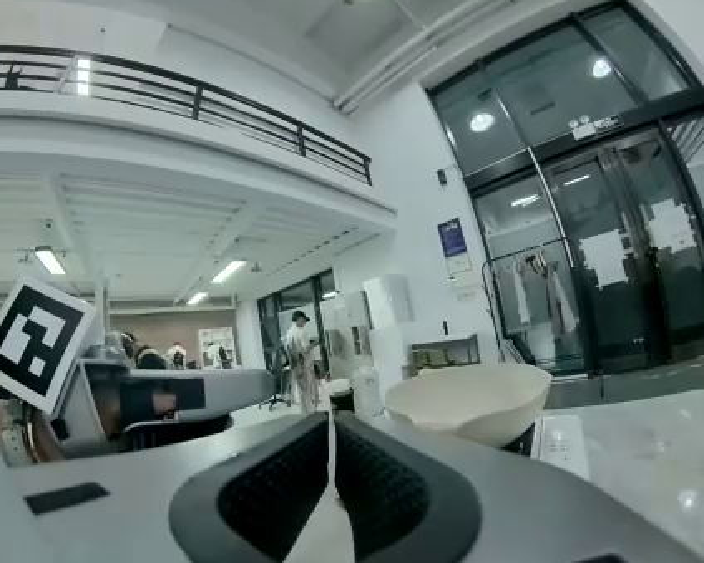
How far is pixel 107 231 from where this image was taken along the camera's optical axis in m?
2.17

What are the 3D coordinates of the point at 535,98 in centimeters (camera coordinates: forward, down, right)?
(233.6, -223.4, 226.5)

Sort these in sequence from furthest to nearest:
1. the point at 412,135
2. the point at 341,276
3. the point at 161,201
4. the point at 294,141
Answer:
the point at 341,276 → the point at 412,135 → the point at 294,141 → the point at 161,201

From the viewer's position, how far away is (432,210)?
304.1 cm

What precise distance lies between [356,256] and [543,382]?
3611 mm

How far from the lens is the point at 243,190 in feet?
6.32

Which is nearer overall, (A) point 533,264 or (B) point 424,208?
(A) point 533,264

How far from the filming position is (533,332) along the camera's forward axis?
2437 millimetres

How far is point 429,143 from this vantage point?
3.06 metres

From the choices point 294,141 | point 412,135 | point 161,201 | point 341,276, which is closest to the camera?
point 161,201

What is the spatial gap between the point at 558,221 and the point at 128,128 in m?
3.91

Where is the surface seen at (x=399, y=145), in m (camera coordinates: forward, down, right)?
(3.372, -1.955, 0.694)

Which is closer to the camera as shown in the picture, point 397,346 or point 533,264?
point 533,264

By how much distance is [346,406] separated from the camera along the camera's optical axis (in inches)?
31.24

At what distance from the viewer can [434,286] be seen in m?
2.99

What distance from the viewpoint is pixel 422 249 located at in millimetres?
3122

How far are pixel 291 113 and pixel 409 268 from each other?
258.7 cm

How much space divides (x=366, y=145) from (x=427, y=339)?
3087 millimetres

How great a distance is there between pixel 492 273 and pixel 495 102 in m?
2.26

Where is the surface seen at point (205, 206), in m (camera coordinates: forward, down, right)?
(2.400, -0.820, -1.568)

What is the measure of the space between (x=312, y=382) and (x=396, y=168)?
10.354 feet

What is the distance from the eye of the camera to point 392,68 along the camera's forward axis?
3052 mm
